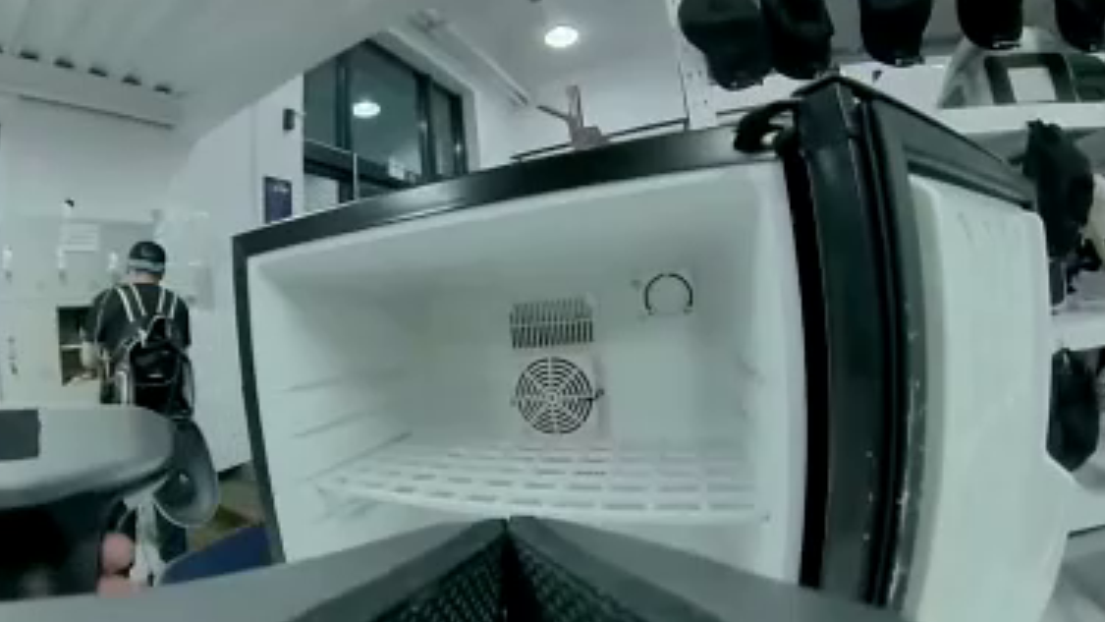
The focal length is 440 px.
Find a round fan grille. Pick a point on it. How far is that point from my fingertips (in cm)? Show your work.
Where the fingertips would meet: pixel (485, 515), depth ≈ 10.7 cm
Round fan grille: pixel (558, 396), depth ≈ 50.0 cm
Forward = object depth − fingertip depth = 50.0 − 10.7 = 39.3 cm
Right of the fingertips ≈ 5.9 cm
Down from the fingertips ≈ 5.1 cm
Distance = √(forward² + right² + down²) = √(39.3² + 5.9² + 5.1²) = 40.1 cm
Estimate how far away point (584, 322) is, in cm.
48.9
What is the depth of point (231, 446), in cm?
289.6
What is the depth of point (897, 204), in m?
0.162
